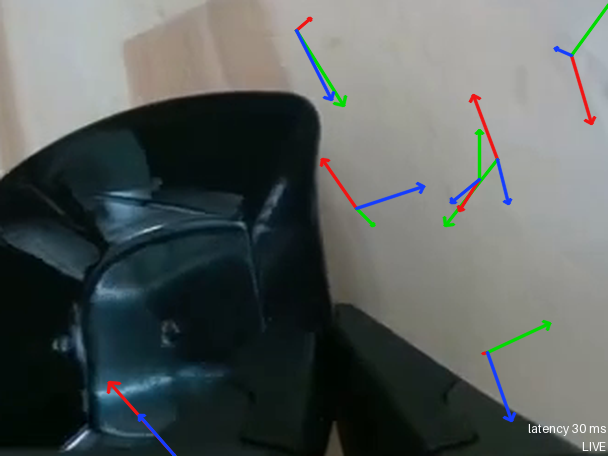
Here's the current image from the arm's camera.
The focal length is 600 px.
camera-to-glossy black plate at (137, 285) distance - 11.5 cm
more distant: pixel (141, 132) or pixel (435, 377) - pixel (141, 132)
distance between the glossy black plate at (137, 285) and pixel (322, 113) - 5.3 cm
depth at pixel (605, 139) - 11.2 cm
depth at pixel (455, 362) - 11.6 cm
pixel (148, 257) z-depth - 11.5 cm
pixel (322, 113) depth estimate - 13.0 cm
